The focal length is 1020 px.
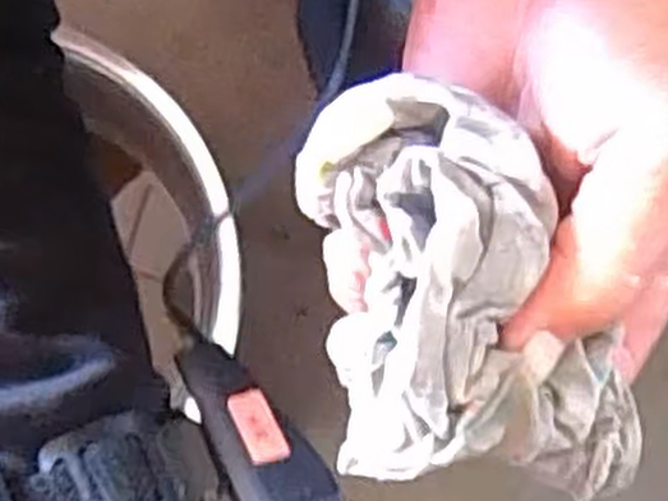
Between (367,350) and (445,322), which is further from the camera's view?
(367,350)

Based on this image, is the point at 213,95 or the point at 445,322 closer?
the point at 445,322

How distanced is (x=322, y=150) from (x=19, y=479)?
12.5 centimetres

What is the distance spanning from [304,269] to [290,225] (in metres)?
0.037

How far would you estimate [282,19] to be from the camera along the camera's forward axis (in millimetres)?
841

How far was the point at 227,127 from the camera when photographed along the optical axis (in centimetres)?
83.2

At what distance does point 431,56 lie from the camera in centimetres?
26.8

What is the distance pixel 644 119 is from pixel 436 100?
0.149 ft

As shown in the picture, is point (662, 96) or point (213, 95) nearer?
point (662, 96)

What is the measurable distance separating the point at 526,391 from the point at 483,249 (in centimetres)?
3.5

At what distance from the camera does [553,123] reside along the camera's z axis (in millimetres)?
236

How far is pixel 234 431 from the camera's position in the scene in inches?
12.48

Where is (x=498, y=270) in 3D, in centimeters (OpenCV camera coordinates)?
(3.5, 0.4, 21.9)

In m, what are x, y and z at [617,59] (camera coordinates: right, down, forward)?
(0.063, -0.042, 0.225)

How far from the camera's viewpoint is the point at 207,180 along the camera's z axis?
684 mm

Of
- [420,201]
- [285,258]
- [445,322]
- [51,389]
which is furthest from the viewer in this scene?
[285,258]

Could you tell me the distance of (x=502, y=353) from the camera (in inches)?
8.96

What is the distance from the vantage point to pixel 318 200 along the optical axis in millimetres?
246

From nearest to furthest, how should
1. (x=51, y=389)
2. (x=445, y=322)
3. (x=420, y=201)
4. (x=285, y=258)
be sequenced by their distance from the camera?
1. (x=445, y=322)
2. (x=420, y=201)
3. (x=51, y=389)
4. (x=285, y=258)

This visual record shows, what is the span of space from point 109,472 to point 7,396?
1.46 inches

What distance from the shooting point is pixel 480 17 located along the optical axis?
25.5 cm

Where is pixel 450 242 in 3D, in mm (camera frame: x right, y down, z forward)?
(25, -2, 215)

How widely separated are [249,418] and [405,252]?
0.105m
